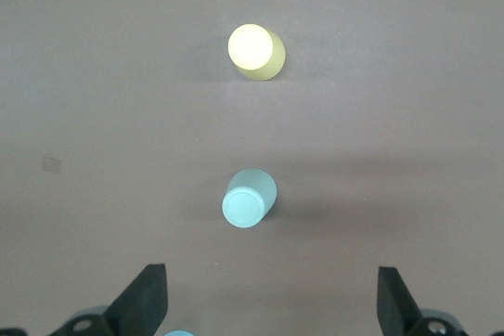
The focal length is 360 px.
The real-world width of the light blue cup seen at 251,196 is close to 0.064 meters.
